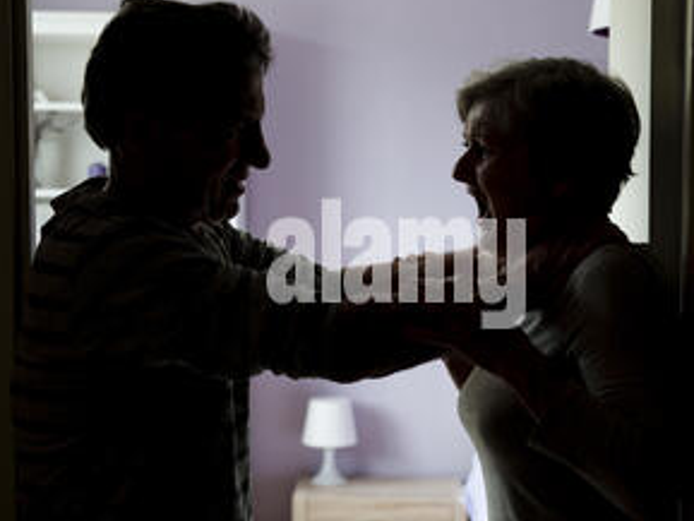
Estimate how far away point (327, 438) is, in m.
3.551
